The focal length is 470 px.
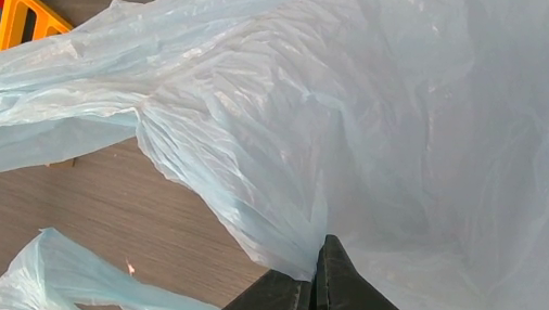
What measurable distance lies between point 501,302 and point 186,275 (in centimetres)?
31.3

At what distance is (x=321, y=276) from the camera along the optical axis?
10.3 cm

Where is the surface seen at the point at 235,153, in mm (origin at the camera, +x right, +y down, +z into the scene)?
(-10, 0, 131)

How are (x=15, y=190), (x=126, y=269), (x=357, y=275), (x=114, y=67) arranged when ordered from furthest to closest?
(x=15, y=190)
(x=126, y=269)
(x=114, y=67)
(x=357, y=275)

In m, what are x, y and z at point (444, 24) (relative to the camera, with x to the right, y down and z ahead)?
(0.082, -0.063, 0.224)

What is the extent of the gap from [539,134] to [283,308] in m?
0.242

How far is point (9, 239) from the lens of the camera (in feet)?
2.181

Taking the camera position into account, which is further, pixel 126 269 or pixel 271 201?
pixel 126 269

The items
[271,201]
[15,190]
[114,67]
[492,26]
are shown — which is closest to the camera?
[271,201]

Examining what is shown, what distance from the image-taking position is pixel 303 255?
0.118 metres

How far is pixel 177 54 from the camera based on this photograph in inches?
6.79

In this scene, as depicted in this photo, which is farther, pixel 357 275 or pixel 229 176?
pixel 229 176

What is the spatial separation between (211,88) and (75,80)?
0.054 m

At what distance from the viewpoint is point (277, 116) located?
0.473 feet

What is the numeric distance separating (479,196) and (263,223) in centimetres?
18.9

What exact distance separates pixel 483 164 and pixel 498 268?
6.7cm

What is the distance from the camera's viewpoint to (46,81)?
6.56 inches

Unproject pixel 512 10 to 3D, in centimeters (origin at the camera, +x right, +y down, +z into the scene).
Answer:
(12.7, -7.8, 24.4)

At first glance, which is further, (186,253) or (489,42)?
(186,253)

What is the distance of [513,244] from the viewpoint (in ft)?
0.887

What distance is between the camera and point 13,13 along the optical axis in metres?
0.603

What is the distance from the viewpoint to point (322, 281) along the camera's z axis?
9.9 centimetres

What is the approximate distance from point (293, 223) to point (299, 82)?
0.052m
